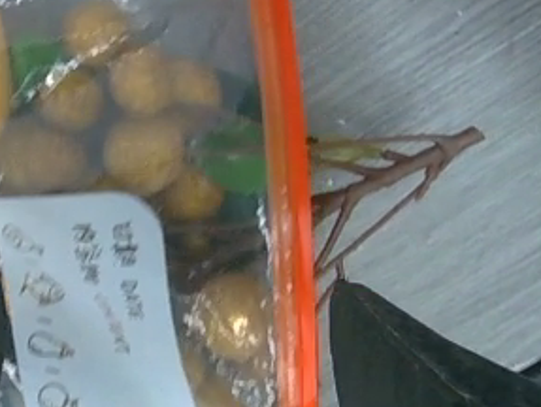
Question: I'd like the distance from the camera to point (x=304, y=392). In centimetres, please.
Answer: 21.3 centimetres

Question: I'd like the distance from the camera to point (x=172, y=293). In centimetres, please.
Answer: 21.1 centimetres

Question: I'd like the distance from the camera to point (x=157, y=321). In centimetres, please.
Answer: 20.8 centimetres

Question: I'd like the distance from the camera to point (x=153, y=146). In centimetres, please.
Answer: 23.0 centimetres

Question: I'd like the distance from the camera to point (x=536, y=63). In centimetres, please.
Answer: 28.3 centimetres

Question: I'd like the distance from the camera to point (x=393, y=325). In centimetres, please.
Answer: 11.9 centimetres

